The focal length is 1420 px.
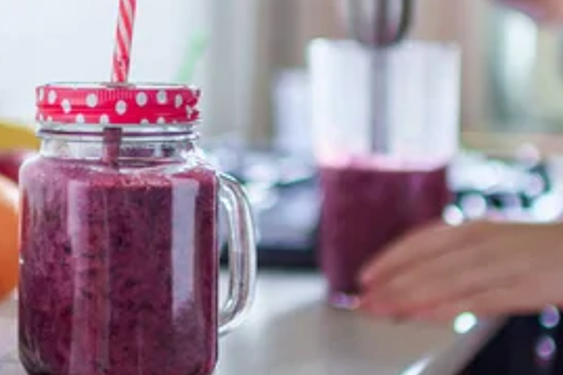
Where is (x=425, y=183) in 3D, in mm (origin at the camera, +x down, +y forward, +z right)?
(-4, 1305, 130)

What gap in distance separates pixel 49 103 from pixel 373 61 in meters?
0.62

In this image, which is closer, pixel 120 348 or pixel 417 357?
pixel 120 348

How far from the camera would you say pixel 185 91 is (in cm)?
78

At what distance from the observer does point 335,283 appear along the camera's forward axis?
1288 millimetres

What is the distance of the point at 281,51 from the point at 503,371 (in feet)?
6.08

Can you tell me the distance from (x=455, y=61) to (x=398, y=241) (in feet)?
0.69

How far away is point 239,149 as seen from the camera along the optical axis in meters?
2.29

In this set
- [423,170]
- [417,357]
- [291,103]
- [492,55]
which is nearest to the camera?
[417,357]

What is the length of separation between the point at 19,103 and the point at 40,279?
1.14 metres

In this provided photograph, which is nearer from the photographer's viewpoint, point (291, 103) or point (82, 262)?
point (82, 262)

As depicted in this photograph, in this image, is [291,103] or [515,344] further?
[291,103]

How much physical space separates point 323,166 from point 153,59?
1086 millimetres

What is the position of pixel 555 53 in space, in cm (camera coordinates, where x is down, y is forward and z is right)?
(-31, 332, 63)

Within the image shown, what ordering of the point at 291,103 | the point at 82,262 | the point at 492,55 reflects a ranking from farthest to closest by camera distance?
the point at 492,55 → the point at 291,103 → the point at 82,262

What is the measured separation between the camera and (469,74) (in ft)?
10.7

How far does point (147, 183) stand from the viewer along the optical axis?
75 cm

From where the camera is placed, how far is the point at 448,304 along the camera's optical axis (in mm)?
1166

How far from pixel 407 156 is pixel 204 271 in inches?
22.7

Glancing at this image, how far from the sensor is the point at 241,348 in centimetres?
106

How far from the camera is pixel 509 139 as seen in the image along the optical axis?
3.10 m

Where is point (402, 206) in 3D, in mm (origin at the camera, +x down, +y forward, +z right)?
(17, 1293, 109)

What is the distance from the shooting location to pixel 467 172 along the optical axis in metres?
1.98
